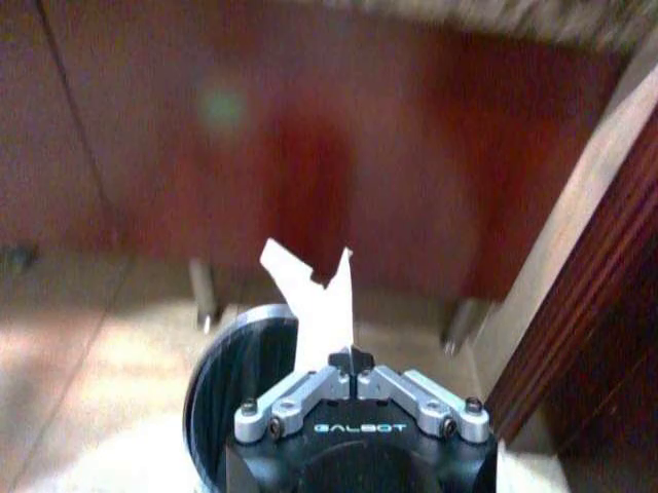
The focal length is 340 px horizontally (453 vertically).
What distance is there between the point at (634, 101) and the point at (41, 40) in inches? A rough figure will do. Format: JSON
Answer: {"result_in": 31}
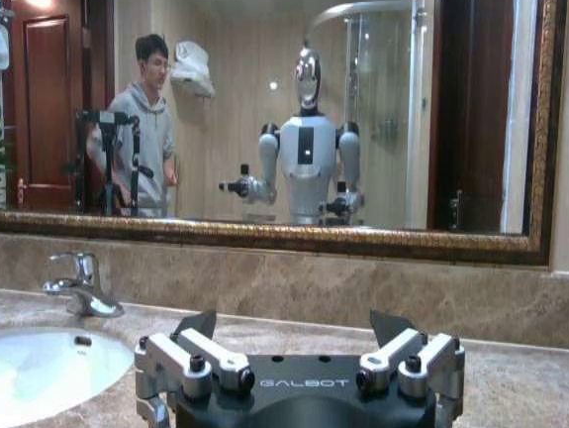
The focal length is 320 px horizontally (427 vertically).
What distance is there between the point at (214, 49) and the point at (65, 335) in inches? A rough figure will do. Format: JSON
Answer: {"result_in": 98}
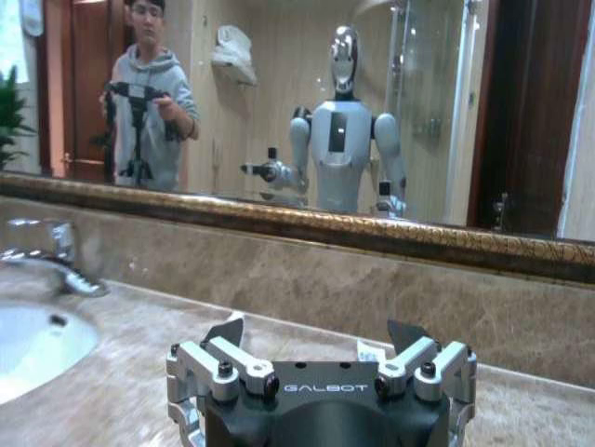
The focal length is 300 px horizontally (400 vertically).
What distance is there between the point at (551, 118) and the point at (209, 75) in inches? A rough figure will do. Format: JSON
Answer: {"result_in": 76}
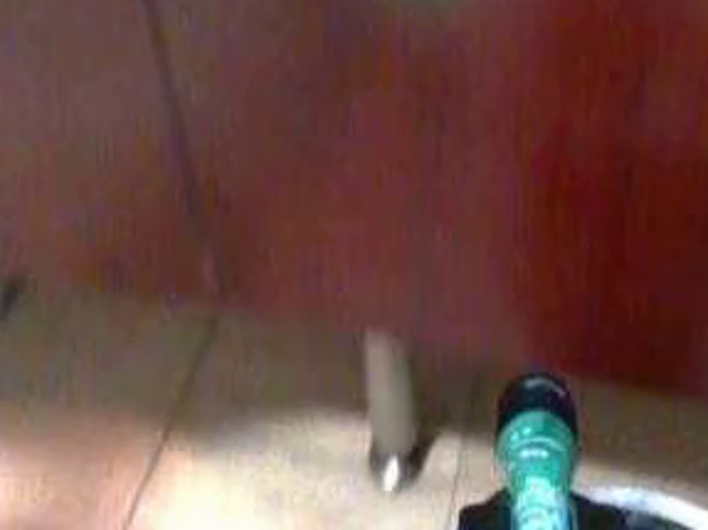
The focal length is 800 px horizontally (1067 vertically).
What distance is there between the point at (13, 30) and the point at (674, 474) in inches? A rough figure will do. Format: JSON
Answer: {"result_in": 26}
